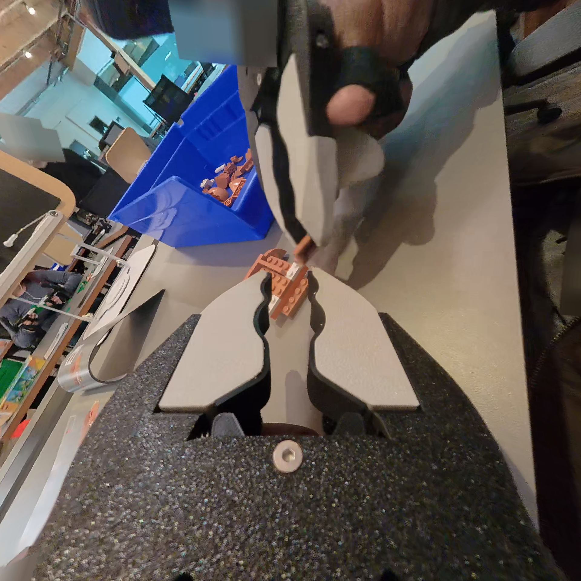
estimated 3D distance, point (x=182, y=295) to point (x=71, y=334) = 60.3 in
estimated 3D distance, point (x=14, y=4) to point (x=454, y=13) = 288.4 in
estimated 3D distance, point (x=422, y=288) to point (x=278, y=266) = 4.0 in
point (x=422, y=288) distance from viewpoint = 5.4 in
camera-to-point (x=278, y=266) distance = 7.6 in
